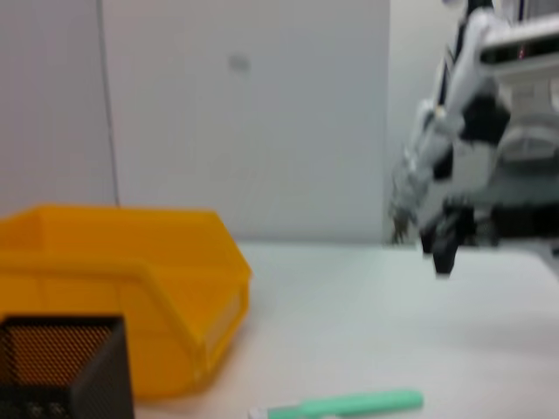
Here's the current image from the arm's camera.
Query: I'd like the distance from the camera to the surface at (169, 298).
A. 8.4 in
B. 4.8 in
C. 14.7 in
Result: C. 14.7 in
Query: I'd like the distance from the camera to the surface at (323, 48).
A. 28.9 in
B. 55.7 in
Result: A. 28.9 in
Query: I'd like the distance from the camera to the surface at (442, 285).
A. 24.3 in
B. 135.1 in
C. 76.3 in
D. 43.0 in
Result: A. 24.3 in
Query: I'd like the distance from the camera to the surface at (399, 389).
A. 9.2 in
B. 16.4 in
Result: B. 16.4 in
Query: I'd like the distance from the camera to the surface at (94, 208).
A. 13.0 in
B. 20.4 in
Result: B. 20.4 in
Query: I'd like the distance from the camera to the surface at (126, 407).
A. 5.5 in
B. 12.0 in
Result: B. 12.0 in
